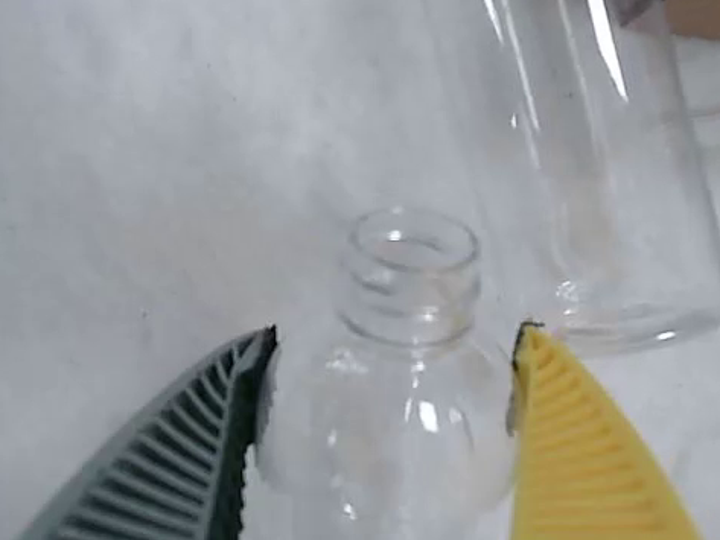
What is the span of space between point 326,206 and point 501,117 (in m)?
0.04

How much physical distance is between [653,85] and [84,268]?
138mm

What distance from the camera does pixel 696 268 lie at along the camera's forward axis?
155mm

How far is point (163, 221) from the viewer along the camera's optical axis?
6.38 inches

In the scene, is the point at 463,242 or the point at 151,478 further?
the point at 463,242

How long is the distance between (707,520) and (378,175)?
107 millimetres

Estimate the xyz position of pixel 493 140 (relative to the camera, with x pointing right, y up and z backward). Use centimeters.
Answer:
(3.1, 2.9, -15.6)

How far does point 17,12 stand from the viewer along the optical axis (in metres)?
0.16

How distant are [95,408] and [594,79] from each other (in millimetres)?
139

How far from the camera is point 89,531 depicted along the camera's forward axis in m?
0.08

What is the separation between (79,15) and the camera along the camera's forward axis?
16.0cm

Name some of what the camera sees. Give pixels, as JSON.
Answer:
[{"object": "topless bottle", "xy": [398, 447]}]

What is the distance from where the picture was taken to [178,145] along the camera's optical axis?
16.1cm

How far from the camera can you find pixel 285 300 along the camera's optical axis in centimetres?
16.1

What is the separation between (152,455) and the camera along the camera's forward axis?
0.10 meters

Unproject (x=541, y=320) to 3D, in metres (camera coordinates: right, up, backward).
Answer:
(0.041, -0.011, -0.158)

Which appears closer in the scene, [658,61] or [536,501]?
[536,501]

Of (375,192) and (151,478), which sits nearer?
(151,478)
